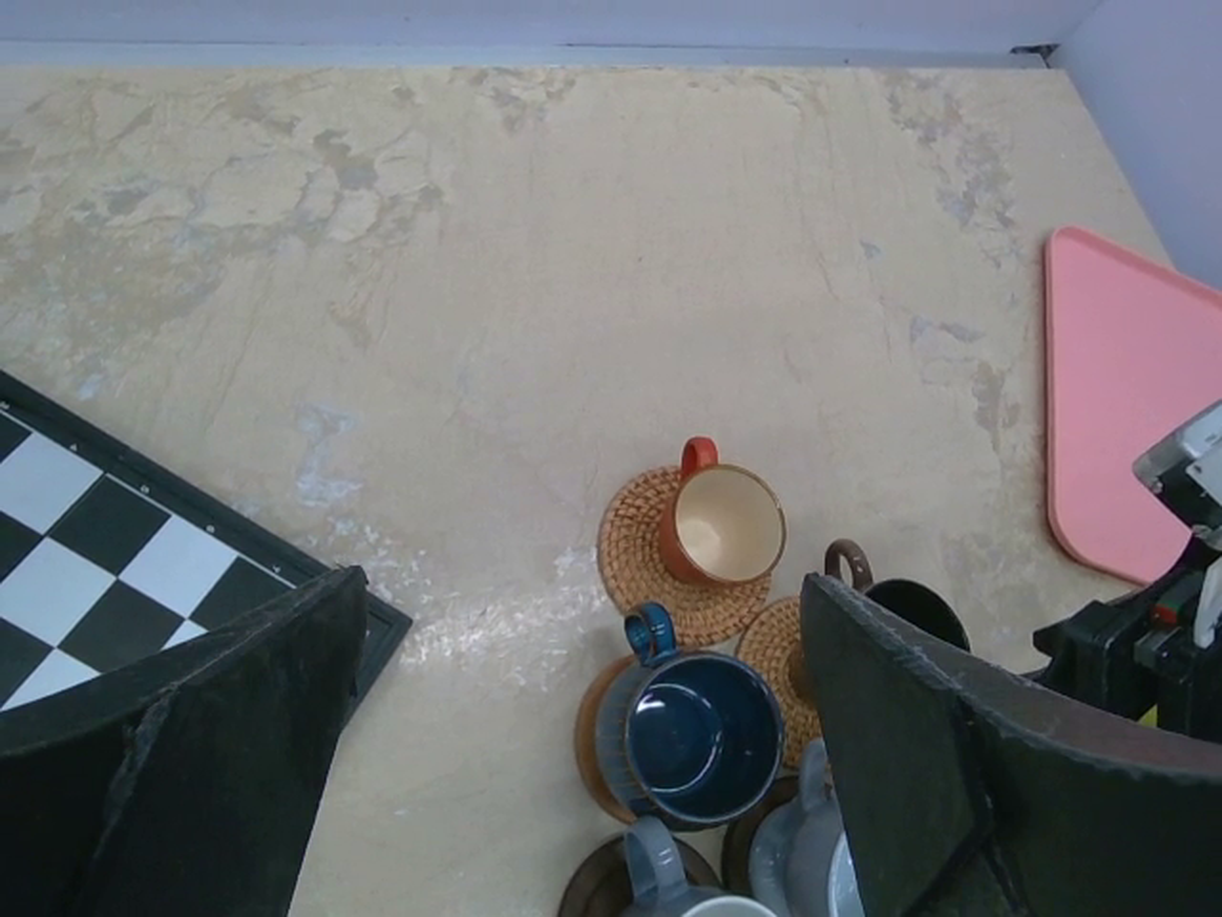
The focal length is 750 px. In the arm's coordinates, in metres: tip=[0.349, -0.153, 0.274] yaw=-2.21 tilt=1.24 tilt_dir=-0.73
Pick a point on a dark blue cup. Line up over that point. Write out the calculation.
Dark blue cup: pixel (690, 730)
Where the gripper would land: (464, 697)
Gap right in the image ≈ 0.117 m
Gap up in the image ≈ -0.014 m
Image right, in the arm's axes = (cos(yaw), sin(yaw)) = (cos(-2.21), sin(-2.21)) = (-0.597, -0.803)
Image up, in the arm's axes = (-sin(yaw), cos(yaw)) = (0.803, -0.597)
Move = gap right · image right + gap up · image up = 0.117 · (-0.597, -0.803) + (-0.014) · (0.803, -0.597) = (-0.081, -0.086) m
New position = tip + move = (0.349, -0.153) + (-0.081, -0.086) = (0.268, -0.239) m
Length of the move = √((-0.081)² + (-0.086)²) = 0.118 m
Lined up before the move (within 0.02 m)? 0.118 ≥ 0.02, so no
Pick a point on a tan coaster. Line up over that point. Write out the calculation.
Tan coaster: pixel (583, 734)
Where the gripper would land: (464, 697)
Gap right in the image ≈ 0.060 m
Gap up in the image ≈ -0.017 m
Image right, in the arm's axes = (cos(yaw), sin(yaw)) = (cos(-2.21), sin(-2.21)) = (-0.597, -0.803)
Image up, in the arm's axes = (-sin(yaw), cos(yaw)) = (0.803, -0.597)
Move = gap right · image right + gap up · image up = 0.060 · (-0.597, -0.803) + (-0.017) · (0.803, -0.597) = (-0.049, -0.038) m
New position = tip + move = (0.349, -0.153) + (-0.049, -0.038) = (0.300, -0.191) m
Length of the move = √((-0.049)² + (-0.038)²) = 0.062 m
Lined up before the move (within 0.02 m)? 0.062 ≥ 0.02, so no
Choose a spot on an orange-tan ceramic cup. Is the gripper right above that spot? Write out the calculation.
Orange-tan ceramic cup: pixel (722, 524)
Where the gripper would land: (464, 697)
Gap right in the image ≈ 0.120 m
Gap up in the image ≈ 0.084 m
Image right, in the arm's axes = (cos(yaw), sin(yaw)) = (cos(-2.21), sin(-2.21)) = (-0.597, -0.803)
Image up, in the arm's axes = (-sin(yaw), cos(yaw)) = (0.803, -0.597)
Move = gap right · image right + gap up · image up = 0.120 · (-0.597, -0.803) + 0.084 · (0.803, -0.597) = (-0.004, -0.147) m
New position = tip + move = (0.349, -0.153) + (-0.004, -0.147) = (0.345, -0.300) m
Length of the move = √((-0.004)² + (-0.147)²) = 0.147 m
Lined up (within 0.02 m)? 0.147 ≥ 0.02, so no
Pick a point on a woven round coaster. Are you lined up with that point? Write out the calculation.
Woven round coaster: pixel (770, 644)
Where the gripper would land: (464, 697)
Gap right in the image ≈ 0.171 m
Gap up in the image ≈ 0.033 m
Image right, in the arm's axes = (cos(yaw), sin(yaw)) = (cos(-2.21), sin(-2.21)) = (-0.597, -0.803)
Image up, in the arm's axes = (-sin(yaw), cos(yaw)) = (0.803, -0.597)
Move = gap right · image right + gap up · image up = 0.171 · (-0.597, -0.803) + 0.033 · (0.803, -0.597) = (-0.076, -0.157) m
New position = tip + move = (0.349, -0.153) + (-0.076, -0.157) = (0.273, -0.310) m
Length of the move = √((-0.076)² + (-0.157)²) = 0.174 m
Lined up (within 0.02 m)? 0.174 ≥ 0.02, so no
